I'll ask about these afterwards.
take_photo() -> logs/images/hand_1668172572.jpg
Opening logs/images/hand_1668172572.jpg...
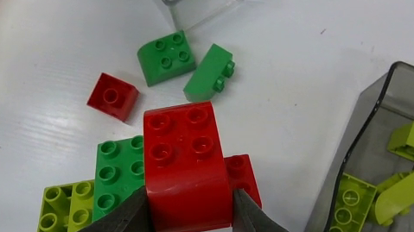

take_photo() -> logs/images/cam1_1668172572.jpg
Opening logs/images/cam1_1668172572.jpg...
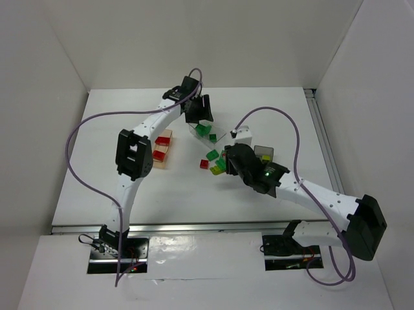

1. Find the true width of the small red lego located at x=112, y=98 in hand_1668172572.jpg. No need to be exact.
I'd put it at 4 centimeters.
